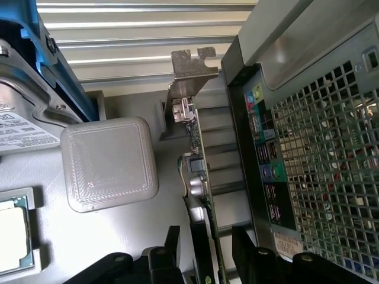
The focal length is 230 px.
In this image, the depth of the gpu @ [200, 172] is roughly 5.5 in.
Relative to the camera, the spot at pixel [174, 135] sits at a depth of 8.7 in.
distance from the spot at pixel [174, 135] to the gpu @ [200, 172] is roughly 3.4 in
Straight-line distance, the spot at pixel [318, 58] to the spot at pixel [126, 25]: 7.5 in.
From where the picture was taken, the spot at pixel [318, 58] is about 5.3 in away.
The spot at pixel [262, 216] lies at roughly 8.3 in from the camera.
